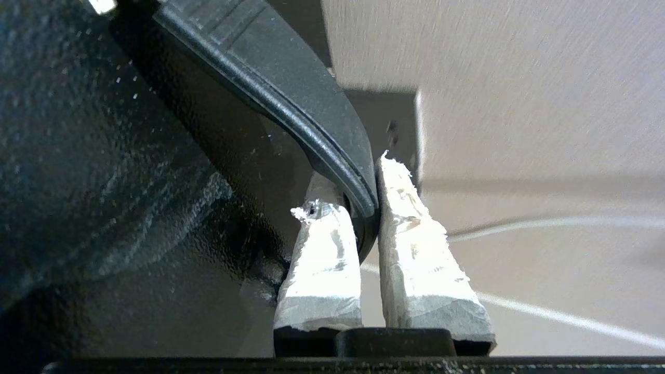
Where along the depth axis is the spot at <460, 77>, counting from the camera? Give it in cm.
26.4 cm
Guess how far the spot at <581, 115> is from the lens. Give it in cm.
26.1 cm
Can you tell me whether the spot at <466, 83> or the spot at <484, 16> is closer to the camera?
The spot at <484, 16>
